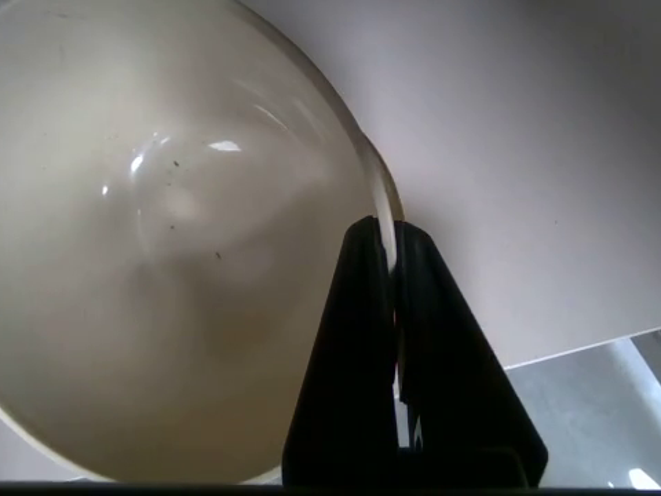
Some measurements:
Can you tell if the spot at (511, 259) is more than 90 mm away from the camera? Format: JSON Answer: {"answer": true}
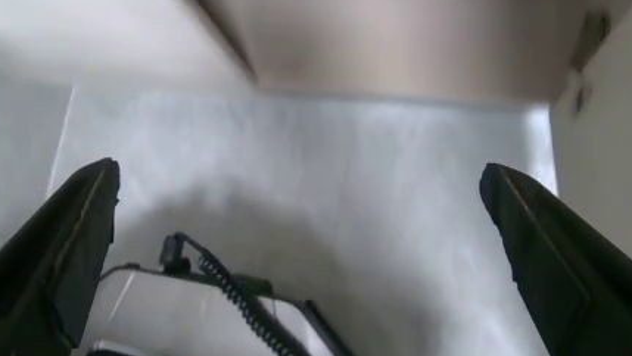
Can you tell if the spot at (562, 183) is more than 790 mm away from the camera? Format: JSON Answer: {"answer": false}
